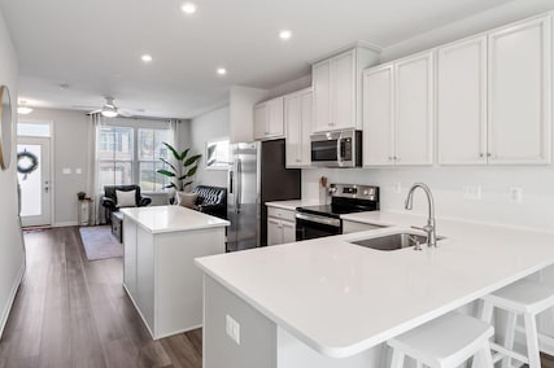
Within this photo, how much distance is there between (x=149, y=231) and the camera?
9.02ft

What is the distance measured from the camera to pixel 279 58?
3901mm

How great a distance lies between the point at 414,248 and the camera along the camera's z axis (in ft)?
6.26

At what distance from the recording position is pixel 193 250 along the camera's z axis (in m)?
2.92

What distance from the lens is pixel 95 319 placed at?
304cm

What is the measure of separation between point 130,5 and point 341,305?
108 inches

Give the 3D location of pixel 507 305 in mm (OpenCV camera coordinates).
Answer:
(1140, 594, 1669)

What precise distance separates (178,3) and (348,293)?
2.50 m

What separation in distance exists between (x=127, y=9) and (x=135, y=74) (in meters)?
2.10

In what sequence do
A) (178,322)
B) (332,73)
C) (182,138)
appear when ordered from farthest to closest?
(182,138) > (332,73) > (178,322)

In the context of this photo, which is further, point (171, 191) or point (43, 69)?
point (171, 191)

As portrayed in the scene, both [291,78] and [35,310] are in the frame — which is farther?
[291,78]

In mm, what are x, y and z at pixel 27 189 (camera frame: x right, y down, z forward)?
(-5534, 110, 7359)

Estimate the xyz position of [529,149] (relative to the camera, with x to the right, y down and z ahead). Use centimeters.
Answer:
(173, -24, 226)

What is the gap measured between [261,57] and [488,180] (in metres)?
2.67

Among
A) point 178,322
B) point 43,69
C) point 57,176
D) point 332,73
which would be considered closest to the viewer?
point 178,322

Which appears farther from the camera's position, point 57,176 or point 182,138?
point 182,138

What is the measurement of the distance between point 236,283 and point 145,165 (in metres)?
8.10

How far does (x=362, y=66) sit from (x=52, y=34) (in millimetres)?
3150

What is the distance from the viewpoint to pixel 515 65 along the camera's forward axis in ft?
7.52

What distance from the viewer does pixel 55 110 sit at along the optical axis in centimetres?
759

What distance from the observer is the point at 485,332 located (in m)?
1.38

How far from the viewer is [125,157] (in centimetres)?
841
